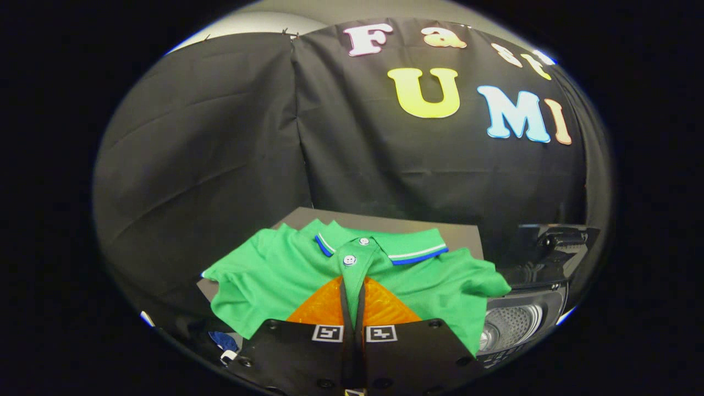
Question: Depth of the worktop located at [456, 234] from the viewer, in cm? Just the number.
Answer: 26.5

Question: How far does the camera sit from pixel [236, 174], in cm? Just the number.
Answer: 55.4

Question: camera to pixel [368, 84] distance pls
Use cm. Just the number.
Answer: 66.2

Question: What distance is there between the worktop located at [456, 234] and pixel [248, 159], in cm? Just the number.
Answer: 70.9

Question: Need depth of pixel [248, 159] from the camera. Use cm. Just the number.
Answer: 58.1

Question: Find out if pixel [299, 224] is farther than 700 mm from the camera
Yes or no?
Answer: No

